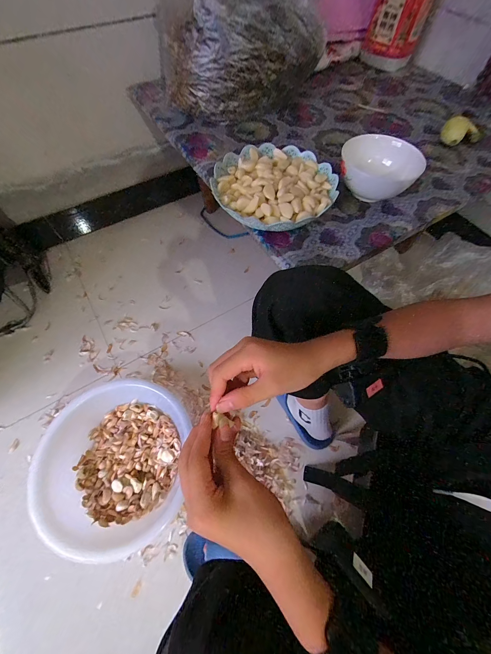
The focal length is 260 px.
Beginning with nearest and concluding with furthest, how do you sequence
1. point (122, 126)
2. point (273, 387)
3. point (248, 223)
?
point (273, 387)
point (248, 223)
point (122, 126)

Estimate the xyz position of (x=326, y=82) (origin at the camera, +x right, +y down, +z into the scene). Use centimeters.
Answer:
(20.9, -63.2, 67.5)

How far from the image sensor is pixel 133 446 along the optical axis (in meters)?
0.622

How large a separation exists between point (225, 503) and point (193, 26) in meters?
0.786

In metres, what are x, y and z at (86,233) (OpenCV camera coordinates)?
(-0.581, -0.342, 0.956)

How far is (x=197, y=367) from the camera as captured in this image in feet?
2.432

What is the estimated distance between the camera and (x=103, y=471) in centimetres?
60.4

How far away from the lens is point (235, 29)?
50.4 centimetres

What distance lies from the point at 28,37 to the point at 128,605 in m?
1.250

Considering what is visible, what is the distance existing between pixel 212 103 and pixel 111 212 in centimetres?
58.2

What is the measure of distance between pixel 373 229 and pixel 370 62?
0.618 metres

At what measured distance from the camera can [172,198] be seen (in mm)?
1007

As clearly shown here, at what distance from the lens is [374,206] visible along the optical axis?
19.23 inches

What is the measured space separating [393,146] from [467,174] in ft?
0.663

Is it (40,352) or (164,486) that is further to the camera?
(40,352)

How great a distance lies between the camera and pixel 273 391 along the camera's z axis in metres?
0.231

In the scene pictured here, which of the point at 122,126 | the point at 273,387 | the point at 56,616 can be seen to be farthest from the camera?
the point at 122,126

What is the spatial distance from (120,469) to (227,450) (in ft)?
1.652

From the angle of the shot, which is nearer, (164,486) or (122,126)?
(164,486)

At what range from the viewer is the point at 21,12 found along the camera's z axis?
57.2cm

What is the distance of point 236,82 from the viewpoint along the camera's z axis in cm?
56.1

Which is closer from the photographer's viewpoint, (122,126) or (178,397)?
(178,397)

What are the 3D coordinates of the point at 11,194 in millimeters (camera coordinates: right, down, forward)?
(-685, -388, 762)
